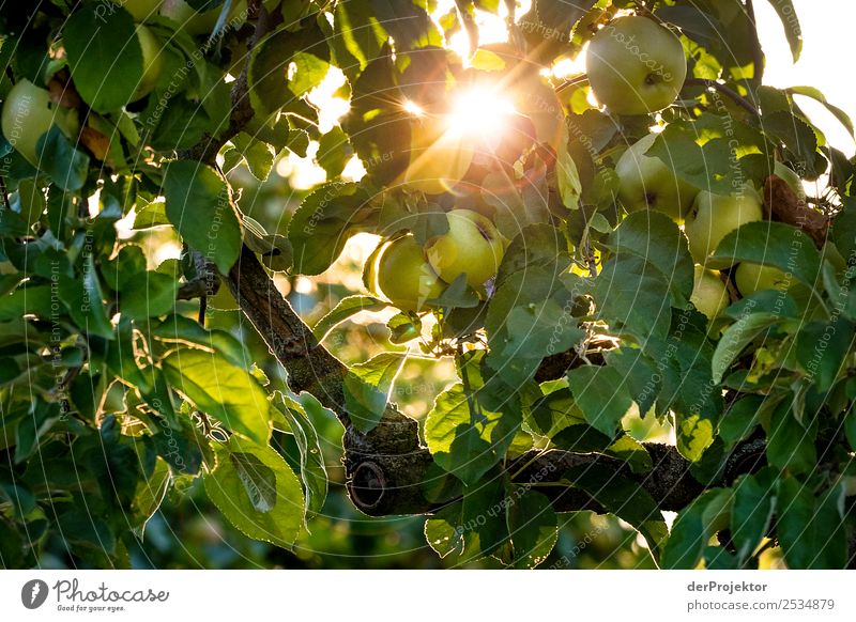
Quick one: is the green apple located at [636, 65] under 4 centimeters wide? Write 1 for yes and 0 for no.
0
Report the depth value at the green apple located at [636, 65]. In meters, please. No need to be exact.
about 1.03 meters
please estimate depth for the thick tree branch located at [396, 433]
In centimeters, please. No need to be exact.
about 117 centimeters
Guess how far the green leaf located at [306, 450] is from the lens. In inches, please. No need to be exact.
about 44 inches
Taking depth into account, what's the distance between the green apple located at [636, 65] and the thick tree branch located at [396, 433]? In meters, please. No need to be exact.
about 0.34 meters
